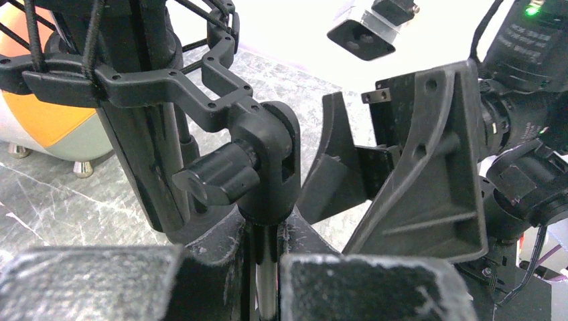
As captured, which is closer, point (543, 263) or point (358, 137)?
point (543, 263)

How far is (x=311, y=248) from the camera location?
7.8 cm

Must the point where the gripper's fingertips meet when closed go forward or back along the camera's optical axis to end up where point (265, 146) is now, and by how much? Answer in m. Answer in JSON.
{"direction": "back", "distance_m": 0.062}

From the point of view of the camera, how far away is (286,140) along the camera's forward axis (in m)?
0.09

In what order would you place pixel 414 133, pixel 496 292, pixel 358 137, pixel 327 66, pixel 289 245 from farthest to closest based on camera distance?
pixel 327 66 > pixel 358 137 > pixel 496 292 > pixel 414 133 > pixel 289 245

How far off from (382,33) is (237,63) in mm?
610

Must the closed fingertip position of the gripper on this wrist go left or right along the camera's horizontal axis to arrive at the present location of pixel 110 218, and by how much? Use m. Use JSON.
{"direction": "left", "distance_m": 0.239}

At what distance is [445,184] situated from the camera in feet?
0.51

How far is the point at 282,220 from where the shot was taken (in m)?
0.10

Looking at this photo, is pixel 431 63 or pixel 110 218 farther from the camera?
pixel 431 63

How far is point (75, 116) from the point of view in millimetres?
390

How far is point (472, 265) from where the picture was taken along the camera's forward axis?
384 millimetres

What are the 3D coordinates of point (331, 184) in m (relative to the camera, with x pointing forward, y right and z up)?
(0.245, 0.041, -0.019)

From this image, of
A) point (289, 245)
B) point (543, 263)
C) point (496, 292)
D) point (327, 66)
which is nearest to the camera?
point (289, 245)

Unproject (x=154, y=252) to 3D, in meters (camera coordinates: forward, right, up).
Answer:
(0.036, -0.016, -0.011)

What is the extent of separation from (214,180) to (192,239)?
32.7 centimetres

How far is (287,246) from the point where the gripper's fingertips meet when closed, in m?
0.07

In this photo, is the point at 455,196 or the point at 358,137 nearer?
the point at 455,196

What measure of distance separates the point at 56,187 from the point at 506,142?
1.833 feet

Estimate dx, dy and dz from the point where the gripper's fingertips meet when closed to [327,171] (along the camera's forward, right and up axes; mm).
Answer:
(92, 43, 10)

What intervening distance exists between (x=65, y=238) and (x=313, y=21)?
2.103ft

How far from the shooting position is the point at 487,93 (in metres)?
0.19

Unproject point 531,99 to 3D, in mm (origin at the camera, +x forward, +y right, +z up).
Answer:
(195, 169, 43)

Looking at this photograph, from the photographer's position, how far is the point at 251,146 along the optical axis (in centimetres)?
8.9

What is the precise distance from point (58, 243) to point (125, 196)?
0.323 feet

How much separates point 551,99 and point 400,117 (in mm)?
115

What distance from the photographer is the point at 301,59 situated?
762mm
